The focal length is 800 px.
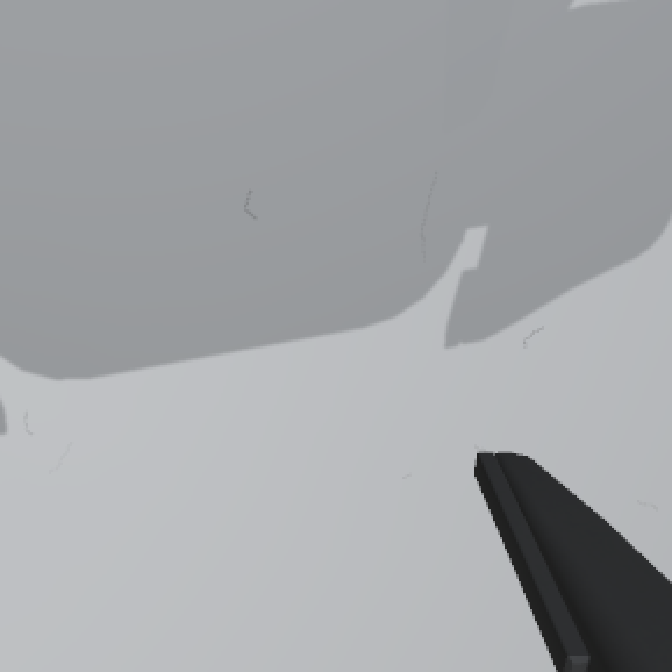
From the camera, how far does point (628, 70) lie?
13.2 centimetres

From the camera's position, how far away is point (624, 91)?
0.437ft

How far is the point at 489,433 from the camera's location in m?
0.148

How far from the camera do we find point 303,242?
0.402 feet

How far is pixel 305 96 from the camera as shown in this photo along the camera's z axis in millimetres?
115

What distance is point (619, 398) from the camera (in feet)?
0.512

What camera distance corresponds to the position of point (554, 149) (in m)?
0.132

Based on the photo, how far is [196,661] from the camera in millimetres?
144

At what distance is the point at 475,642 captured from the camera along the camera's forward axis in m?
0.166
